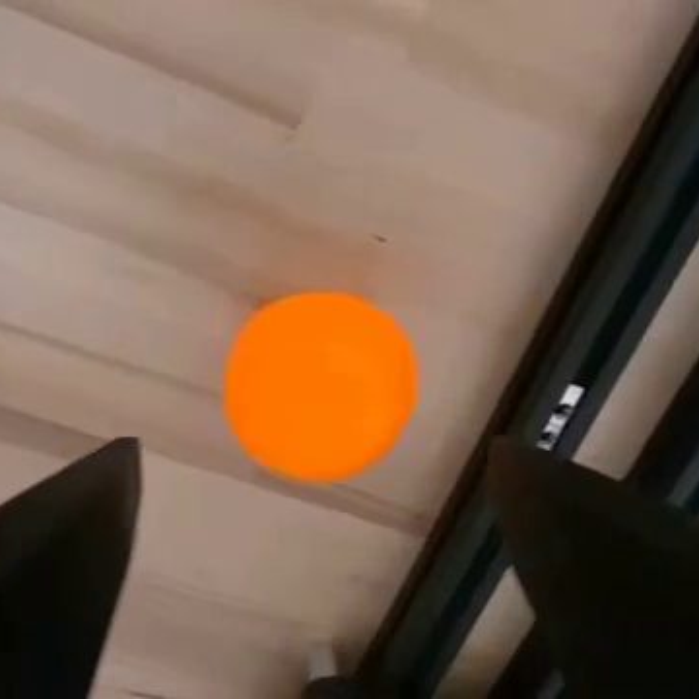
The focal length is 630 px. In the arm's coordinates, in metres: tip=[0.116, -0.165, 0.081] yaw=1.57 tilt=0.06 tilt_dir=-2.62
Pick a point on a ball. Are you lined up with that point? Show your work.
Ball: at (323, 385)
Spot straight below the gripper: (313, 362)
Offset right in the image ≈ 0.002 m
Offset up in the image ≈ -0.006 m
Image right, in the arm's axes = (cos(yaw), sin(yaw)) = (cos(1.57), sin(1.57)) = (0.001, 1.000)
Image up, in the arm's axes = (-sin(yaw), cos(yaw)) = (-1.000, 0.001)
Move = offset right · image right + offset up · image up = 0.002 · (0.001, 1.000) + (-0.006) · (-1.000, 0.001) = (0.006, 0.002) m
New position = tip + move = (0.116, -0.165) + (0.006, 0.002) = (0.122, -0.163) m
Length of the move = √(0.006² + 0.002²) = 0.006 m
Lined up (within 0.02 m)? 0.006 < 0.02, so yes
